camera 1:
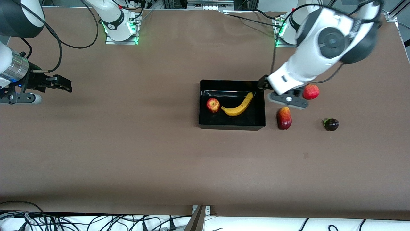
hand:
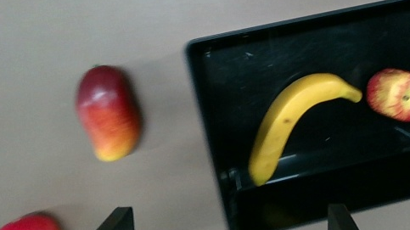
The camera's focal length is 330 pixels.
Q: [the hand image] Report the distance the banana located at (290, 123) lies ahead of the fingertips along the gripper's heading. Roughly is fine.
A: 10 inches
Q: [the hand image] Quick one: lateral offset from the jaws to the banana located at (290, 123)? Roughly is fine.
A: 2 inches to the right
